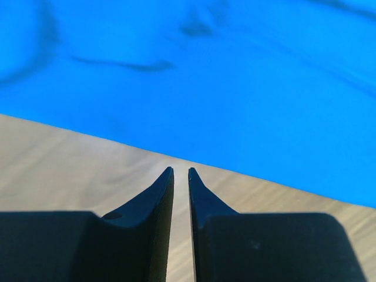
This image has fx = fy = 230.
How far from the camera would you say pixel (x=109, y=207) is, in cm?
I'd say 19.3 cm.

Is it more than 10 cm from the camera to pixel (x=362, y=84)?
Yes

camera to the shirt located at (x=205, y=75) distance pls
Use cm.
The camera is 16.1 cm from the shirt located at (x=205, y=75).

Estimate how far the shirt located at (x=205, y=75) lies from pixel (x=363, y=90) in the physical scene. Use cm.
Around 12.6 cm.

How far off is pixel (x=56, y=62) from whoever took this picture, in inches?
Around 5.8 in.

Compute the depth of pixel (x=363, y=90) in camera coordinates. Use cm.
I'd estimate 17.7 cm.

